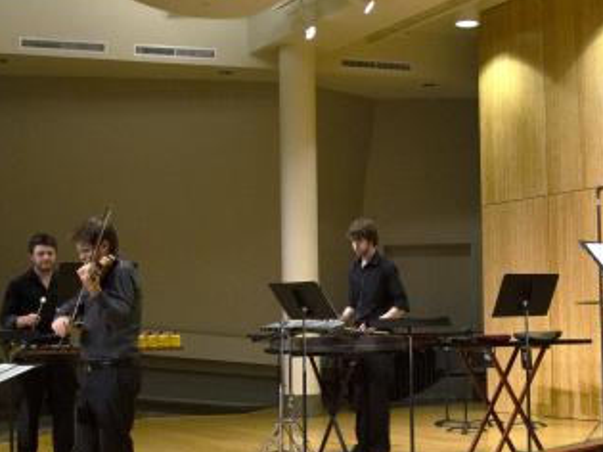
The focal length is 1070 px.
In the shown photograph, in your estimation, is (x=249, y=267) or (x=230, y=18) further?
(x=249, y=267)

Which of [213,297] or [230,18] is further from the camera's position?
[213,297]

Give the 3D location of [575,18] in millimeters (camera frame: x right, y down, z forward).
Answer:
(2437, -1854, 9487)

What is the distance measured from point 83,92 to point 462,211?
477cm

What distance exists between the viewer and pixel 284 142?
425 inches

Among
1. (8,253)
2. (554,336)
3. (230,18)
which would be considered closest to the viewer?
(554,336)

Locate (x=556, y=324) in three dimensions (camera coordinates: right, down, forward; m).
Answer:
(2.31, 0.89, 9.55)

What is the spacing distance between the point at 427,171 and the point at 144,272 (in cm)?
373

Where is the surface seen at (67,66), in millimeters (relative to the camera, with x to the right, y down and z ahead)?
(-2275, -1561, 11079)

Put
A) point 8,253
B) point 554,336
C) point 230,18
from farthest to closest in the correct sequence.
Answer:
point 8,253, point 230,18, point 554,336

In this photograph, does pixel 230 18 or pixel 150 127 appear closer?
pixel 230 18

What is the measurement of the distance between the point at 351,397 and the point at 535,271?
114 inches

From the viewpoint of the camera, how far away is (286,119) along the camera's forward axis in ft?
35.3

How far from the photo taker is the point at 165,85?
11927mm

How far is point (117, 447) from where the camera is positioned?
5.11 metres

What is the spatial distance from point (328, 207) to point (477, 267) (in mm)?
2104

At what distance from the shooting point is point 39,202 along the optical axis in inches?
464

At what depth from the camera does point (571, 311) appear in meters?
9.34

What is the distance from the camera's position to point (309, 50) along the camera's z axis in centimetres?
1096

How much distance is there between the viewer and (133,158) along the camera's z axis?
1194 centimetres

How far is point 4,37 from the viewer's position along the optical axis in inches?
413

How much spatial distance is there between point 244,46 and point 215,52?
30cm

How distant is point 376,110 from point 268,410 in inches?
155
